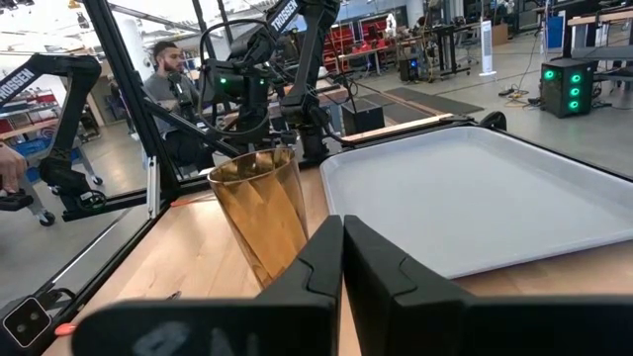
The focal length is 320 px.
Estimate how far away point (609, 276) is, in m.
0.289
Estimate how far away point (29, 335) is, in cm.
36.8
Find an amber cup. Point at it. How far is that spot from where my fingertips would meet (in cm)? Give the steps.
Where the fingertips would meet: at (348, 233), depth: about 10.9 cm
Amber cup: at (255, 183), depth: about 28.2 cm
Ahead = object depth - fingertip depth = 28.2 - 10.9 = 17.3 cm
Right of the fingertips: about -6.4 cm
Down from the fingertips: about -1.5 cm
Distance = sqrt(ahead^2 + right^2 + down^2) = sqrt(17.3^2 + (-6.4)^2 + (-1.5)^2) = 18.5 cm
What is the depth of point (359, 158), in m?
0.719
